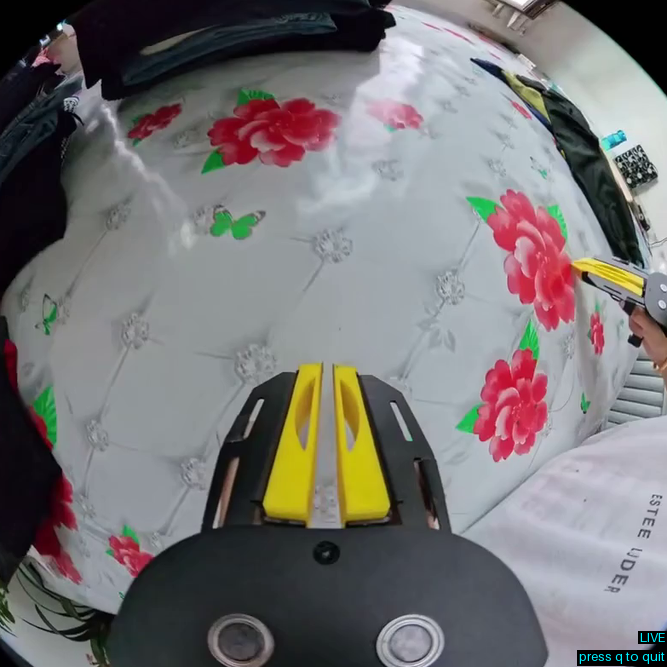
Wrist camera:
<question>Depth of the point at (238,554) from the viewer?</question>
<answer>3.7 cm.</answer>
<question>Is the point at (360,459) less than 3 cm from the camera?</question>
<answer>Nope.</answer>
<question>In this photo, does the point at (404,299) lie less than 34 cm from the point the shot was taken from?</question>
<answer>Yep.</answer>
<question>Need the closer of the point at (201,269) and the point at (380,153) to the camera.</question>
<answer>The point at (201,269).</answer>
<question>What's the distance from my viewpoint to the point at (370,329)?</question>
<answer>20.1 cm.</answer>
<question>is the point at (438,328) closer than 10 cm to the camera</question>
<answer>Nope.</answer>
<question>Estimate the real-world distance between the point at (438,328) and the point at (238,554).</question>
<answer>21.6 cm.</answer>
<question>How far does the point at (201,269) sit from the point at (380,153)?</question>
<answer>22.2 cm.</answer>
